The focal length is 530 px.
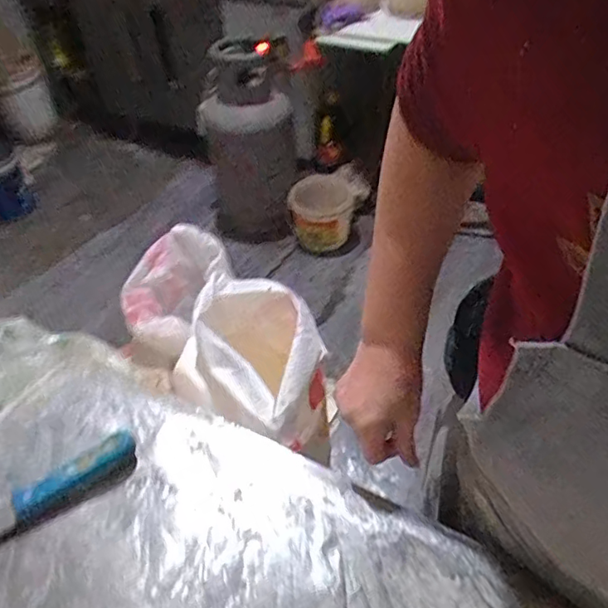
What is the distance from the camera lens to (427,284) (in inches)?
18.75

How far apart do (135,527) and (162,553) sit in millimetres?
34

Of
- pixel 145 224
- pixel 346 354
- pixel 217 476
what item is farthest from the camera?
pixel 145 224

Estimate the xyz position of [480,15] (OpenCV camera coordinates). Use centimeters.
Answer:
(8.2, -13.5, 24.9)

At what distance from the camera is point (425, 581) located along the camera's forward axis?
419 mm

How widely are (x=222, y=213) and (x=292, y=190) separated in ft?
0.917

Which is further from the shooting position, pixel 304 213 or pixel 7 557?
pixel 304 213

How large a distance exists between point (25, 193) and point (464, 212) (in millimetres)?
2335

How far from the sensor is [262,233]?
1.891m

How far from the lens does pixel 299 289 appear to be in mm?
1816

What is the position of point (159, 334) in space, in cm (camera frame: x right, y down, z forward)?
(-31.3, 6.7, 115.3)

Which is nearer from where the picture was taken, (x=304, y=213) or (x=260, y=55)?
(x=260, y=55)

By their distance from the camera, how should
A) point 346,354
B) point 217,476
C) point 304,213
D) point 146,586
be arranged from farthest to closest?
point 304,213 > point 346,354 > point 217,476 > point 146,586

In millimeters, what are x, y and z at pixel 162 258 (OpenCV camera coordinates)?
(-331, -107, 1248)

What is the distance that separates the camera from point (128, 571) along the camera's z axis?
1.432ft

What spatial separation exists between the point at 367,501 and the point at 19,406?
1.228 feet

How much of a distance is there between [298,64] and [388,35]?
0.375 m

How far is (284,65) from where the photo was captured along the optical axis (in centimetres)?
166.5

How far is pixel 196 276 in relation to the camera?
1.289 m

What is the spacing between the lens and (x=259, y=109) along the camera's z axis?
1.683 metres

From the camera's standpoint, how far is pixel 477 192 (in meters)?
0.478

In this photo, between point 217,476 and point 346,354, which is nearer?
point 217,476

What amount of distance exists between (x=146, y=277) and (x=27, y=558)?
852 millimetres
